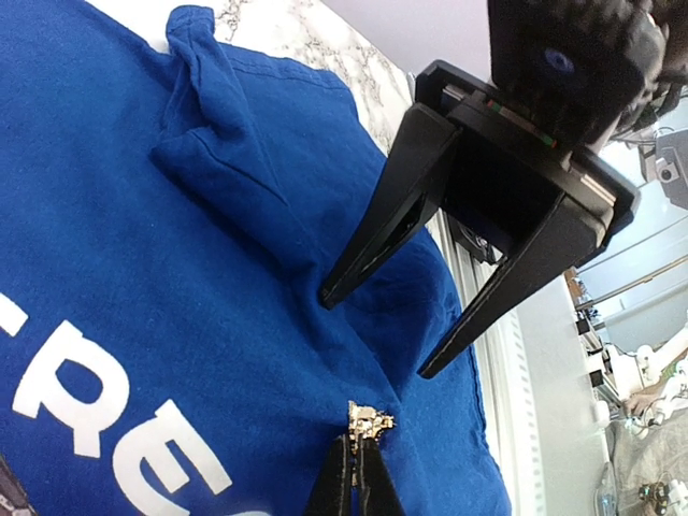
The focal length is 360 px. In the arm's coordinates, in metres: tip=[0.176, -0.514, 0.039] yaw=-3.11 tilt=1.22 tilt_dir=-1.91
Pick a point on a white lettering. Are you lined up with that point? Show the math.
White lettering: pixel (60, 344)
Spot straight below the gripper: (302, 459)
Offset right in the picture: about -0.080 m
Offset up in the picture: about 0.015 m
Picture right, in the arm's axes = (cos(yaw), sin(yaw)) = (cos(-3.11), sin(-3.11)) = (-1.000, -0.032)
Picture up, in the arm's axes = (-sin(yaw), cos(yaw)) = (0.032, -1.000)
Move = offset right * picture right + offset up * picture up = -0.080 * (-1.000, -0.032) + 0.015 * (0.032, -1.000) = (0.080, -0.012) m
New position = tip + move = (0.176, -0.514) + (0.080, -0.012) = (0.256, -0.526) m
Distance to move = sqrt(0.080^2 + (-0.012)^2) = 0.081 m
Lined up (within 0.02 m)? 0.081 >= 0.02, so no
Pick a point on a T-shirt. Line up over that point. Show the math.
T-shirt: pixel (187, 188)
Spot straight below the gripper: (302, 459)
Offset right in the picture: about -0.060 m
Offset up in the picture: about 0.082 m
Picture right, in the arm's axes = (cos(yaw), sin(yaw)) = (cos(-3.11), sin(-3.11)) = (-1.000, -0.032)
Picture up, in the arm's axes = (-sin(yaw), cos(yaw)) = (0.032, -1.000)
Move = offset right * picture right + offset up * picture up = -0.060 * (-1.000, -0.032) + 0.082 * (0.032, -1.000) = (0.063, -0.080) m
New position = tip + move = (0.176, -0.514) + (0.063, -0.080) = (0.239, -0.594) m
Distance to move = sqrt(0.063^2 + (-0.080)^2) = 0.102 m
Lined up to begin with (within 0.02 m)? 0.102 >= 0.02, so no
